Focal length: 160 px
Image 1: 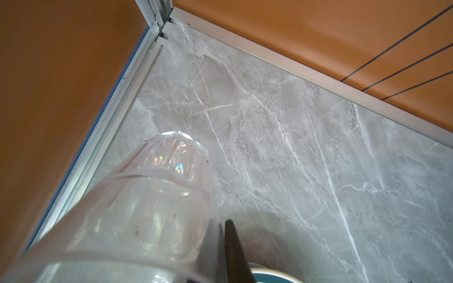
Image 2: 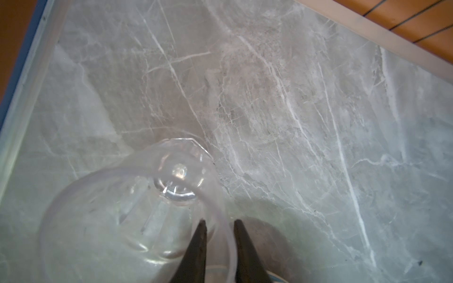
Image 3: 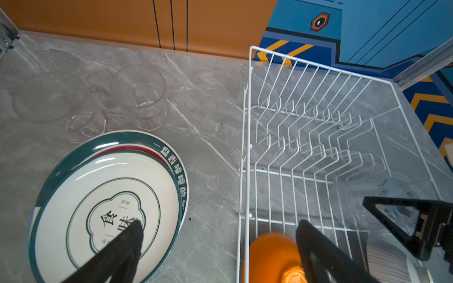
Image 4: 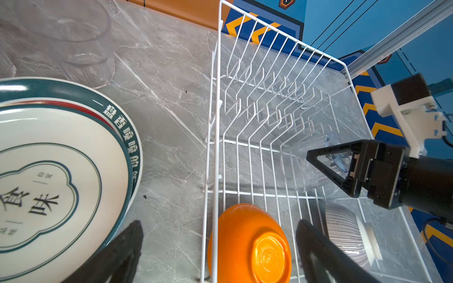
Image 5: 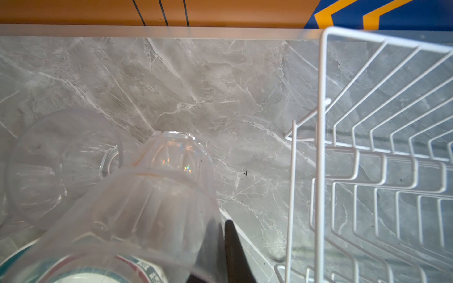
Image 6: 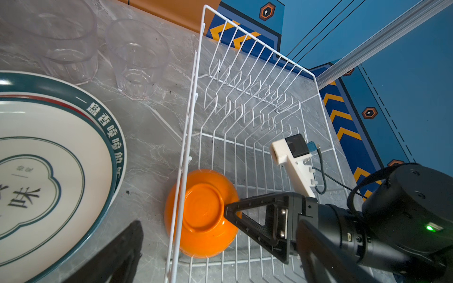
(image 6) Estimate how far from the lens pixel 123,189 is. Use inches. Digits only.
9.1
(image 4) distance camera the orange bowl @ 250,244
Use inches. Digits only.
7.1
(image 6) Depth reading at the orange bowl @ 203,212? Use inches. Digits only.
8.1
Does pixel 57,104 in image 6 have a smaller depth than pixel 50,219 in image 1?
Yes
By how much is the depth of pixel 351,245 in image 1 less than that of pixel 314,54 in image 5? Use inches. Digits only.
1.3
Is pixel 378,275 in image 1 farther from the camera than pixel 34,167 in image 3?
No
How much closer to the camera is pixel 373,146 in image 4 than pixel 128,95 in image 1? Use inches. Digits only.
2.6
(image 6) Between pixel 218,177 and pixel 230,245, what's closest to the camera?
pixel 218,177
